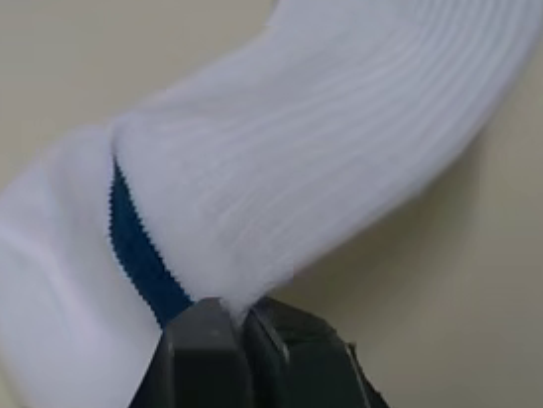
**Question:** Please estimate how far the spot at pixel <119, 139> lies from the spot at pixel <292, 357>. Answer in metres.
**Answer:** 0.049 metres

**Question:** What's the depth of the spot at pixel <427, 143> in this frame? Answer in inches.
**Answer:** 4.3 inches

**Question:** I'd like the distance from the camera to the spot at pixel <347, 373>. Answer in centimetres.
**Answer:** 7.4 centimetres

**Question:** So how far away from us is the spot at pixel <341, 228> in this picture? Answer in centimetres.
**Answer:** 10.3 centimetres

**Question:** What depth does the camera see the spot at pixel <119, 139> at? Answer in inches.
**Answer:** 4.3 inches

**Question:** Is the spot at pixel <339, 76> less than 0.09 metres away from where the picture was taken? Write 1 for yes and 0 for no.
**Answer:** 0

